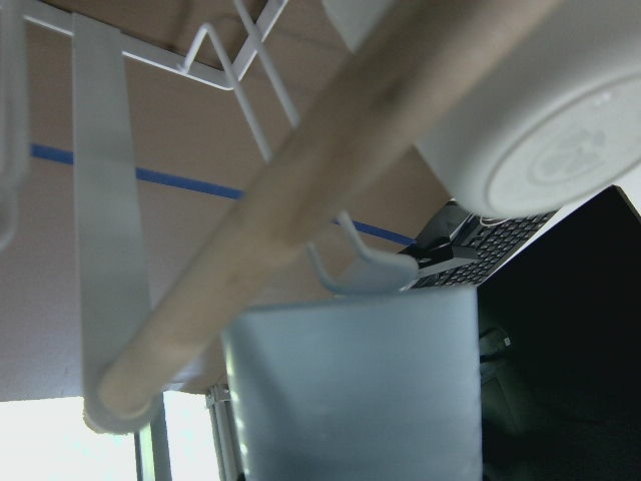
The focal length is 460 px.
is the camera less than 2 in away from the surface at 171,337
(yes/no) No
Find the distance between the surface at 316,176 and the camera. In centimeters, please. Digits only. 6.1
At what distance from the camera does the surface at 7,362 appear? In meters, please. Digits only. 0.446
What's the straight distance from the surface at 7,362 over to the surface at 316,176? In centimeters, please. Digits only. 50.7
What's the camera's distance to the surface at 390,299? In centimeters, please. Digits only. 10.5
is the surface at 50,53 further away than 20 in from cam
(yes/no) No
